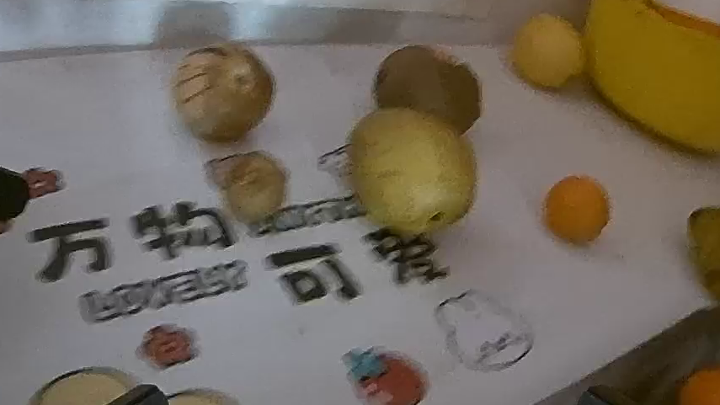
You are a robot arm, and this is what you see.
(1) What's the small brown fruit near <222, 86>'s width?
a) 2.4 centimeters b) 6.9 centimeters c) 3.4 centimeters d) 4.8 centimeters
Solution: d
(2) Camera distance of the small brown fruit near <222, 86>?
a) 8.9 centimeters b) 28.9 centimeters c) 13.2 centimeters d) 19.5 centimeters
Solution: b
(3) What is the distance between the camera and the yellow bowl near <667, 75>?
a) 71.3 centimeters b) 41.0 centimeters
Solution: b
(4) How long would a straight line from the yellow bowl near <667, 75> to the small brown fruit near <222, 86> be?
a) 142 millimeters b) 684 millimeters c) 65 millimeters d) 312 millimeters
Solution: d
